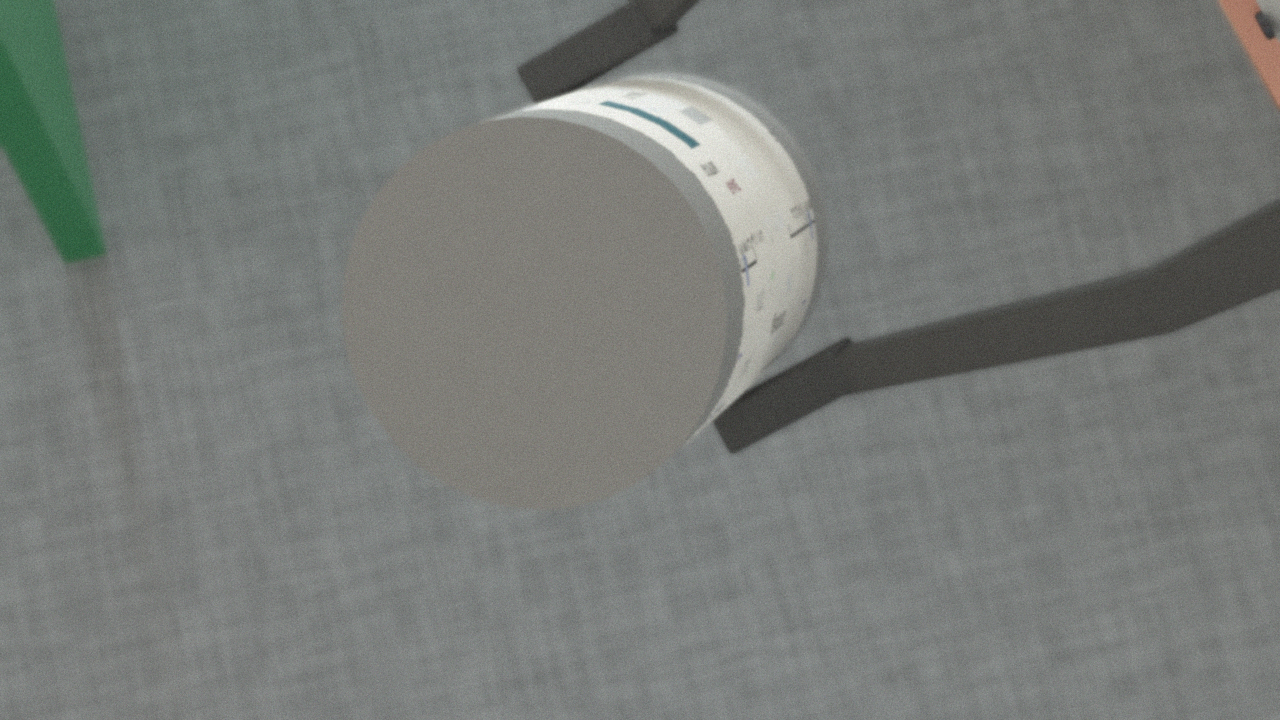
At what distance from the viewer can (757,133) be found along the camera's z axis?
0.56 m

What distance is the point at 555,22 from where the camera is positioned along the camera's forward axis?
58.59 inches

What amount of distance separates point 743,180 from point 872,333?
0.93 meters

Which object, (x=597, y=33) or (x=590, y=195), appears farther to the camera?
(x=597, y=33)

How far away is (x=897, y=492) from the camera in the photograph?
55.93 inches

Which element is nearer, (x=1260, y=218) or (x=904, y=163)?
(x=1260, y=218)

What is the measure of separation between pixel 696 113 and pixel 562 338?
0.211ft

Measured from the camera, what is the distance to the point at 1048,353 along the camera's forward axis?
1.757 ft

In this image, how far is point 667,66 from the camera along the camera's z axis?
148.2 cm

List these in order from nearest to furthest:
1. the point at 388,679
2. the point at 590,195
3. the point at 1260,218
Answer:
the point at 590,195
the point at 1260,218
the point at 388,679

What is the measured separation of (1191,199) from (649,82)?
0.94m

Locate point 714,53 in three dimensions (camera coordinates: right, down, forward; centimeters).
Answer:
(3.5, -14.4, 148.4)

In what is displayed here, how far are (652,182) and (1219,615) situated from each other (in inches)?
38.04

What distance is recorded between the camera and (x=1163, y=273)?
0.53m

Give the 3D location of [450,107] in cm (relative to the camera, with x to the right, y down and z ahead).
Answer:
(-8.8, -11.8, 147.5)

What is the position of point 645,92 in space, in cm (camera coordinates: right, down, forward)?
(0.1, -4.6, 54.0)

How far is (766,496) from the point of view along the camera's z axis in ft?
4.66

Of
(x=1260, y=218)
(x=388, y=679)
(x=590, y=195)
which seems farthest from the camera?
(x=388, y=679)

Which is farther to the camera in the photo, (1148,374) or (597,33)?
(1148,374)

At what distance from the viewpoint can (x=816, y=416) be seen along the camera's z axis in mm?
1431

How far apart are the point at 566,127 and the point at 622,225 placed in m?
0.02

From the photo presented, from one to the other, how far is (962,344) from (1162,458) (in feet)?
2.97

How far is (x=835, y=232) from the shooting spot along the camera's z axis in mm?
1457
